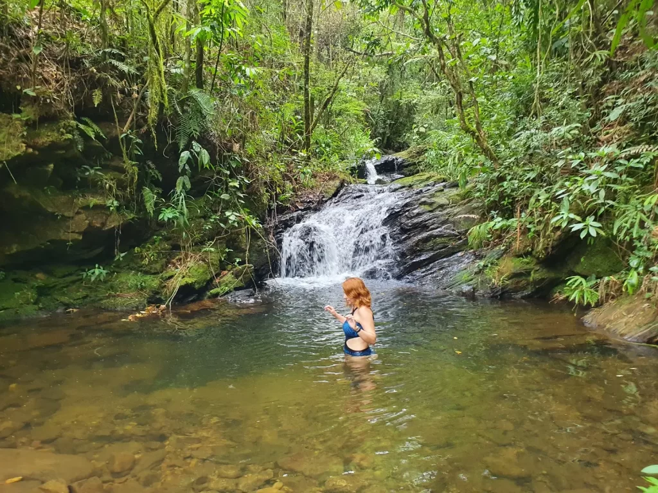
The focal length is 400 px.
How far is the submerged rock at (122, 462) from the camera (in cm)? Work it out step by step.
Edges: (109, 462), (135, 462)
True span ≈ 18.1 cm
Span in the image = 135 - 109 = 26 px
Distance = focal length * true span / span in the image = 400 * 18.1 / 26 = 278.5 cm
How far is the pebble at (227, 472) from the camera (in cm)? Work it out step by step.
Edges: (216, 472), (241, 472)
True span ≈ 16.6 cm
Span in the image = 241 - 216 = 25 px
Distance = focal length * true span / span in the image = 400 * 16.6 / 25 = 265.6 cm
